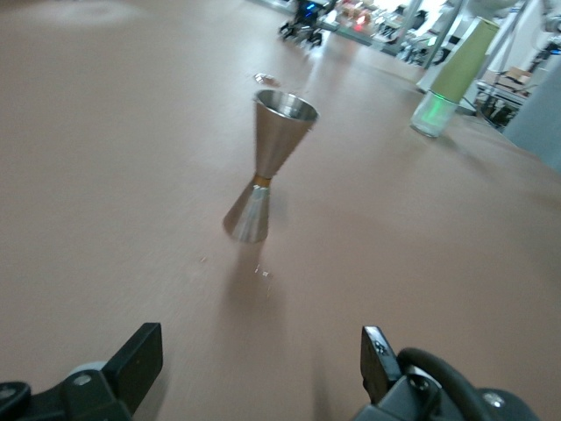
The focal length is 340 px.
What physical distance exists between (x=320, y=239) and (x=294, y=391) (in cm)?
15.3

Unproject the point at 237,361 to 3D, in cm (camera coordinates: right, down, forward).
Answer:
(-2.8, 8.9, 20.4)

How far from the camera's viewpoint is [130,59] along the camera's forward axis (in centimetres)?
52.7

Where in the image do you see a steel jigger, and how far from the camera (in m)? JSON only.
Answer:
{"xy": [266, 163], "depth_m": 0.255}

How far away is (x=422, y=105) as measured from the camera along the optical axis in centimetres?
75.3

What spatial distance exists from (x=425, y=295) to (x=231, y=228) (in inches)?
7.38

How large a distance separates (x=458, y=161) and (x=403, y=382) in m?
0.66

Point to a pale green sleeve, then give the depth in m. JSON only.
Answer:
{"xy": [449, 78], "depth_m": 0.691}

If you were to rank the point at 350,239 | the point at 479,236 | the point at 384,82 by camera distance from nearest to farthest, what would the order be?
the point at 350,239 → the point at 479,236 → the point at 384,82

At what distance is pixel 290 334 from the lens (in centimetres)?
23.2

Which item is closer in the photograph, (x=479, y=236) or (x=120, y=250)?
(x=120, y=250)

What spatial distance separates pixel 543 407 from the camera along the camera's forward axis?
253 millimetres

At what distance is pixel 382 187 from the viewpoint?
46.5 cm

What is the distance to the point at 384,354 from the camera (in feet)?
0.40

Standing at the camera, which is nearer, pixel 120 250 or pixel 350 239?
pixel 120 250

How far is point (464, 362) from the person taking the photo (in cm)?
26.3

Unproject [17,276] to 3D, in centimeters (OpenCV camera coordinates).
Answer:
(-15.8, 3.7, 20.0)

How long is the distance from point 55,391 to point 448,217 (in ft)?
1.52

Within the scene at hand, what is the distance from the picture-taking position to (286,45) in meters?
1.03
